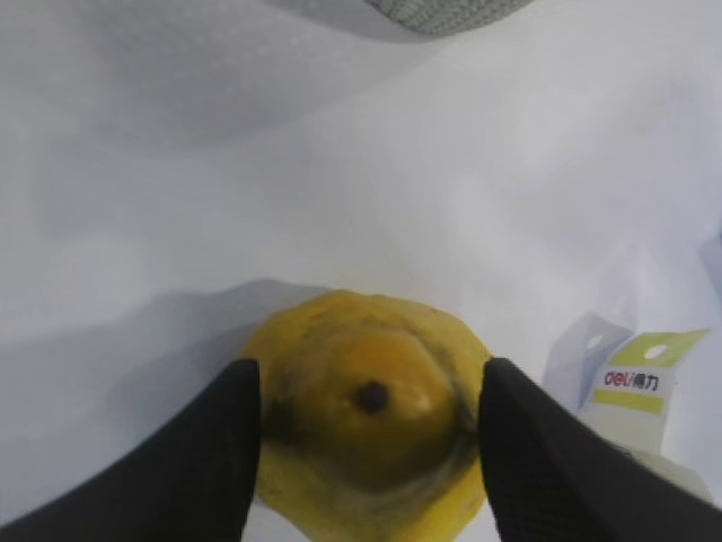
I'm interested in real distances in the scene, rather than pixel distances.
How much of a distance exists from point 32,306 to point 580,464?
0.149 metres

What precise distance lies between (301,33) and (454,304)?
107 millimetres

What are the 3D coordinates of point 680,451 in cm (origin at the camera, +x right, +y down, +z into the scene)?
(11.8, 7.4, 20.7)

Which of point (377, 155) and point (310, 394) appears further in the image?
point (377, 155)

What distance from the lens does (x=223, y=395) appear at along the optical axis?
0.323 ft

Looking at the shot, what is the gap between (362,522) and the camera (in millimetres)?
117

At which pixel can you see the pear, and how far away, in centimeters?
(372, 430), 10.4 centimeters

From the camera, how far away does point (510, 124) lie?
208mm

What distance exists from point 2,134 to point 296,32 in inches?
3.80

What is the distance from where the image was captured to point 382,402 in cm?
10.3

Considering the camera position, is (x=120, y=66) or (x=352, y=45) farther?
(x=352, y=45)

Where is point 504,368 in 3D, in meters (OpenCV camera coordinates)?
(0.029, 0.023, 0.112)

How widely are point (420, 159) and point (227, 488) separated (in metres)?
0.133

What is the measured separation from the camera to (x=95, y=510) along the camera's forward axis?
0.067 metres

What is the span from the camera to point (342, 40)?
0.643 feet

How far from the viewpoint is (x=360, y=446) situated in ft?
0.344

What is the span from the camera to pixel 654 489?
7.2cm

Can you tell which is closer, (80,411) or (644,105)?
(80,411)
